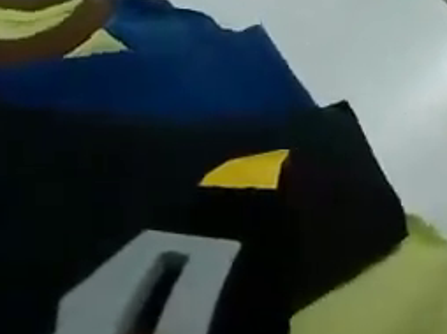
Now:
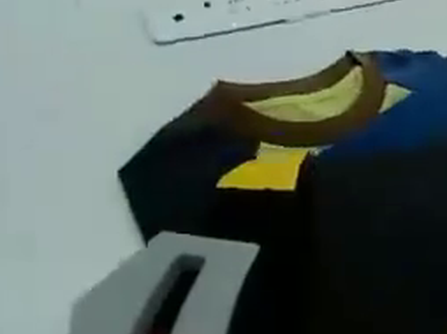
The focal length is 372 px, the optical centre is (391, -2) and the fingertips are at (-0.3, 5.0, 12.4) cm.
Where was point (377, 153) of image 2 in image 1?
[18, 109]
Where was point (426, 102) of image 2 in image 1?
[135, 66]
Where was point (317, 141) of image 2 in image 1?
out of view
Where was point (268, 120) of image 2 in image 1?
out of view
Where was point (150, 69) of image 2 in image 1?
out of view
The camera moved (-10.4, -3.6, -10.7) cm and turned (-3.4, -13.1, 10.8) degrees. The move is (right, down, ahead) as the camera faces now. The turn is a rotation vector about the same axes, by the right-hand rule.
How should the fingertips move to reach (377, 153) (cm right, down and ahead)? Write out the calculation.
Same point in image 1: (18, 109)
Lens distortion: too large to triangulate
Estimated depth ≈ 22.2 cm
Right of the camera ≈ -0.9 cm
Down from the camera ≈ 9.9 cm
Offset = (right, down, depth) - fingertips = (-0.9, 9.9, 22.2) - (-0.3, 5.0, 12.4) = (-0.6, 4.9, 9.8) cm
Between the fingers? no
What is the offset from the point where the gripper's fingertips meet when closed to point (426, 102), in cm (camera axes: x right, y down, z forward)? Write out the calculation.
Same point in image 1: (135, 66)
Lens distortion: too large to triangulate
Estimated depth ≈ 28.0 cm
Right of the camera ≈ 2.8 cm
Down from the camera ≈ 8.1 cm
Offset = (right, down, depth) - fingertips = (2.8, 8.1, 28.0) - (-0.3, 5.0, 12.4) = (3.1, 3.1, 15.6) cm
Between the fingers? no
